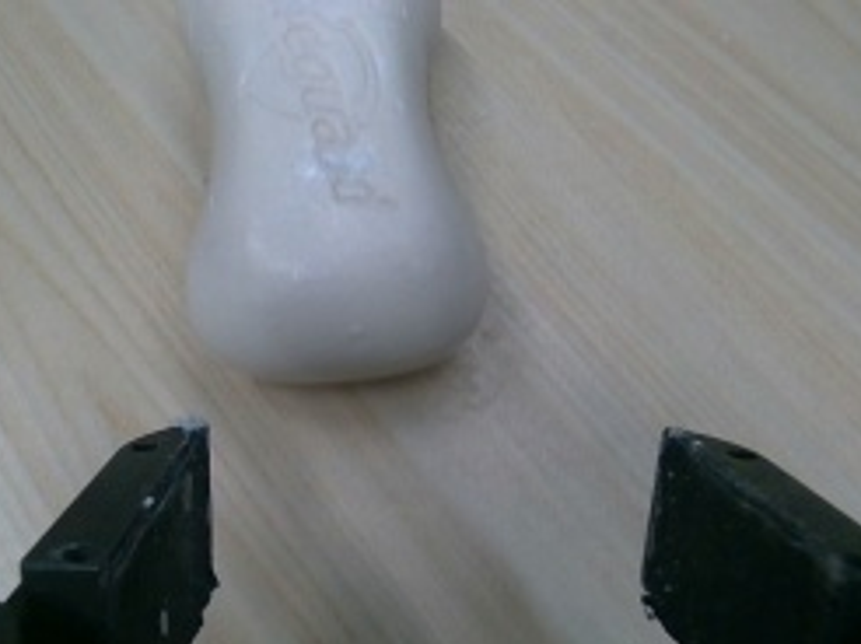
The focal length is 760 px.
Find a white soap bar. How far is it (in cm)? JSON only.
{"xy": [337, 264], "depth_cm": 11.8}
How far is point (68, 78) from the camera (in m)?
0.164
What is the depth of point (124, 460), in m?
0.087
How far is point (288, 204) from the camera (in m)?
0.120
